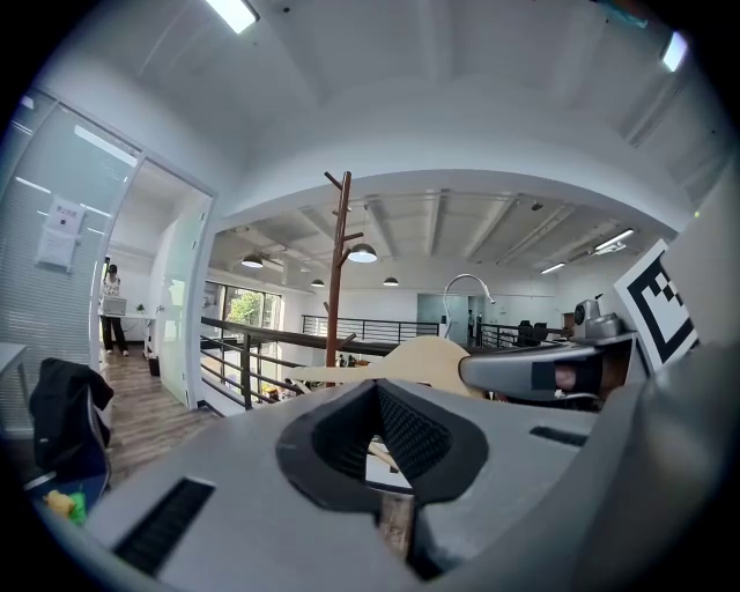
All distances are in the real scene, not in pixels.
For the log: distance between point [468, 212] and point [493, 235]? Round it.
132 cm
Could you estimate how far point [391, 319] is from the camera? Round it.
649 cm
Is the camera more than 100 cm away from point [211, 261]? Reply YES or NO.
YES
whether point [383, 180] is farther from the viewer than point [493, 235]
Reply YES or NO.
NO
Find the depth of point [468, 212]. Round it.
376 cm
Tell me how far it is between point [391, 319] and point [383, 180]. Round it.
563 cm
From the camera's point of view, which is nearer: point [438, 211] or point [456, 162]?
point [456, 162]
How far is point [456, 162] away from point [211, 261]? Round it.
550 cm
